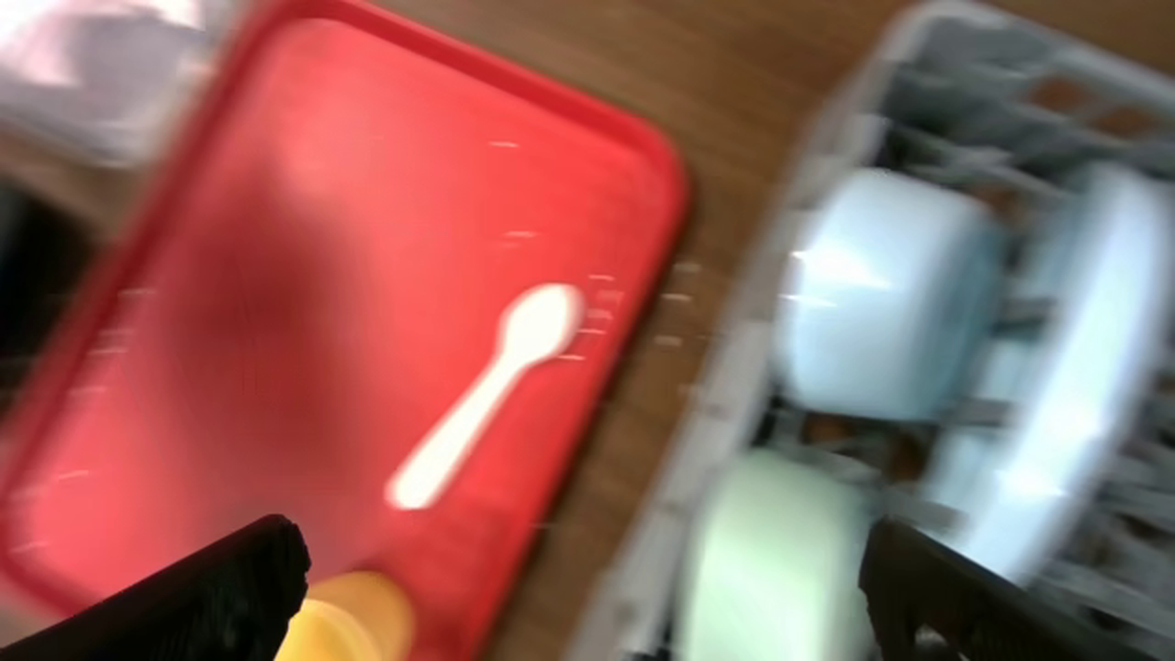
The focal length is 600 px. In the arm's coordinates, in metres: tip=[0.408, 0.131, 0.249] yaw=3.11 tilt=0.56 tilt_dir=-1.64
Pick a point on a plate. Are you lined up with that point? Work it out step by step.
Plate: at (1084, 368)
Going straight down, the gripper lands at: (574, 446)
Gap right in the image ≈ 0.136 m
Gap up in the image ≈ 0.033 m
Image right, in the arm's axes = (cos(yaw), sin(yaw)) = (cos(3.11), sin(3.11)) = (-1.000, 0.032)
Image up, in the arm's axes = (-sin(yaw), cos(yaw)) = (-0.032, -1.000)
Move = gap right × image right + gap up × image up = 0.136 × (-1.000, 0.032) + 0.033 × (-0.032, -1.000) = (-0.137, -0.029) m
New position = tip + move = (0.408, 0.131) + (-0.137, -0.029) = (0.271, 0.102) m
Distance to move = √((-0.137)² + (-0.029)²) = 0.140 m
Lined up (within 0.02 m)? 0.140 ≥ 0.02, so no
